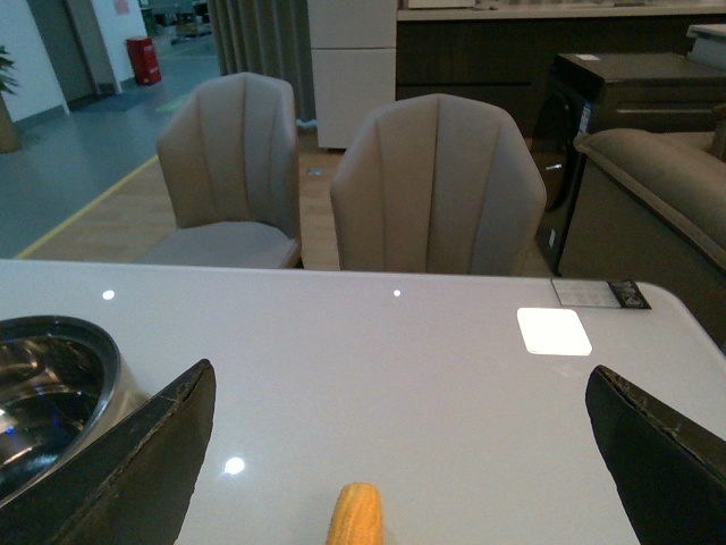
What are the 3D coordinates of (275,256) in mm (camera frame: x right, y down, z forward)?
(-274, -68, 1407)

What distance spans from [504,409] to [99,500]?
537mm

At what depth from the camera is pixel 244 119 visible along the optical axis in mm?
1370

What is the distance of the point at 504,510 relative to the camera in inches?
17.05

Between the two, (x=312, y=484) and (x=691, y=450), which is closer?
(x=691, y=450)

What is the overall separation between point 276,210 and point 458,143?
0.67m

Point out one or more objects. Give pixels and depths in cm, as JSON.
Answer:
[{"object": "corn", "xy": [357, 518], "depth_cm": 36.4}]

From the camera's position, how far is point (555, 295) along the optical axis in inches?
28.96

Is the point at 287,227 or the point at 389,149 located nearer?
the point at 389,149

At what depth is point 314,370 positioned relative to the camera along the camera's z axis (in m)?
0.60

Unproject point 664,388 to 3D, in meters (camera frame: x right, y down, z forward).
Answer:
(0.383, 0.141, 0.570)

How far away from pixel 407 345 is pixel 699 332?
1.428ft

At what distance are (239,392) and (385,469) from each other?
20.8cm

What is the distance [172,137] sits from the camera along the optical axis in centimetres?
139.7

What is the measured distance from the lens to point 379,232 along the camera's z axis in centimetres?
114.9

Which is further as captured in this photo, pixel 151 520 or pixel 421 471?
pixel 421 471

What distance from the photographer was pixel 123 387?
384 mm

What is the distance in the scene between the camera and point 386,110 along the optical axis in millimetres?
1037
